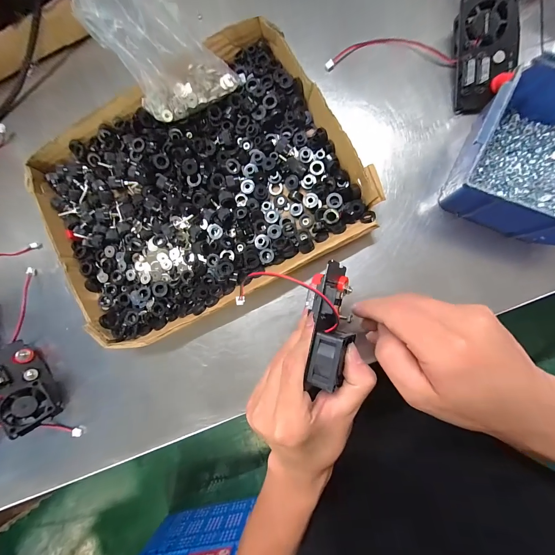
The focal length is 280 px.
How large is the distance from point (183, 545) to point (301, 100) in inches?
49.13

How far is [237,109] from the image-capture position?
0.299 meters

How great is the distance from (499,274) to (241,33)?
363 millimetres

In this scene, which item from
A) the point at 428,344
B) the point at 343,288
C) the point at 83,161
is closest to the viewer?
the point at 428,344

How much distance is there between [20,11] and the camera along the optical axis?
1.091 ft

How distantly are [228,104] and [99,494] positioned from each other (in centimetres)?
159.5

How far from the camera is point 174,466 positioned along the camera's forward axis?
110.6cm

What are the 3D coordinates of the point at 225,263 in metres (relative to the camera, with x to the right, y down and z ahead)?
(-0.054, -0.015, 0.290)

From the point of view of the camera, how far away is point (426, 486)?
291 millimetres

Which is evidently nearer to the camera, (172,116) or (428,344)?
(428,344)

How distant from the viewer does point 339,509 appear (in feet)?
0.988

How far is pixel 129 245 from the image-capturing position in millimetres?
308

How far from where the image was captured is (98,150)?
1.029ft

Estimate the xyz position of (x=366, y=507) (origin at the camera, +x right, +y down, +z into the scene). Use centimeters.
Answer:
(9.5, 24.6, 29.9)

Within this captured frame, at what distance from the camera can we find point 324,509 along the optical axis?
30.1 centimetres

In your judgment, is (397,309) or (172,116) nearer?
(397,309)

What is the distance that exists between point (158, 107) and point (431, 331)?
12.86 inches

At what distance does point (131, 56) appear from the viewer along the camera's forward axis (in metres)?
0.249

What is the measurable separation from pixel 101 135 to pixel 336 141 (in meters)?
0.259

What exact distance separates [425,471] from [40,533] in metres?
1.570

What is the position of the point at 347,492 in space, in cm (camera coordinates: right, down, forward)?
(7.7, 23.7, 30.8)

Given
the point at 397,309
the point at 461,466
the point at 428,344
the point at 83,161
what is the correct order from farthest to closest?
the point at 83,161, the point at 461,466, the point at 397,309, the point at 428,344

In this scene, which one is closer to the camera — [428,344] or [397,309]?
[428,344]
